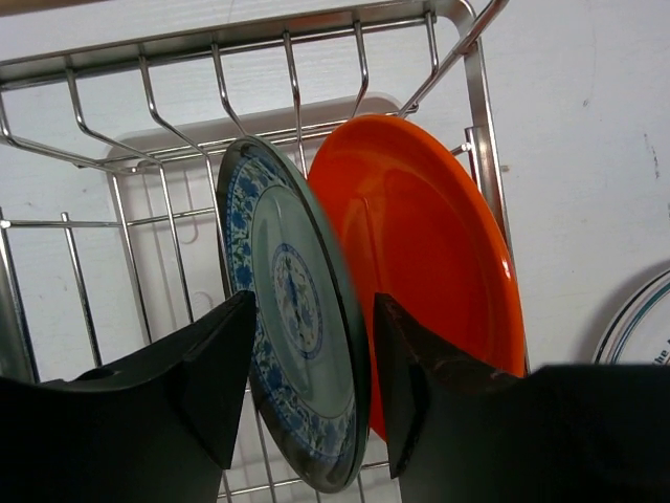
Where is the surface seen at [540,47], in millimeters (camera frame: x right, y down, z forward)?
(148, -144, 281)

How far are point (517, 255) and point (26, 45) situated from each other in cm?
35.7

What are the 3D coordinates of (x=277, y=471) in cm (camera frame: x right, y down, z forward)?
(-3.3, 14.6, 27.7)

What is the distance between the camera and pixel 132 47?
0.426ft

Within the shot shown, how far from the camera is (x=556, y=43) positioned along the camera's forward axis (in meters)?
0.281

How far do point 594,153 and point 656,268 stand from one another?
0.097 meters

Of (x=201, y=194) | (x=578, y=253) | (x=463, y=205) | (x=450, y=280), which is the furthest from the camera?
(x=578, y=253)

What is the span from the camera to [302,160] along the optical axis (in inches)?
10.35

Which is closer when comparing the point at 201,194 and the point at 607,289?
the point at 201,194

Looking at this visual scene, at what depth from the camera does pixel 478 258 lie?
0.415ft

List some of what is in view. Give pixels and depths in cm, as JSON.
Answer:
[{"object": "blue-patterned round plate", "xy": [293, 293], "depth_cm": 18.5}]

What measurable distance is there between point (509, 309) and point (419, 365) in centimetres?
4.9

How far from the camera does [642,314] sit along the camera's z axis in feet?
0.856

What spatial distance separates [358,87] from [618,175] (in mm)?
195

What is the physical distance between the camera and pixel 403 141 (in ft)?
0.473

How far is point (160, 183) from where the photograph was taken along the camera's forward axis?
0.265m

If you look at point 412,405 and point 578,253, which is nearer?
point 412,405

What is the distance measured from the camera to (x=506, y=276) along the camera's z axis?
0.377 ft
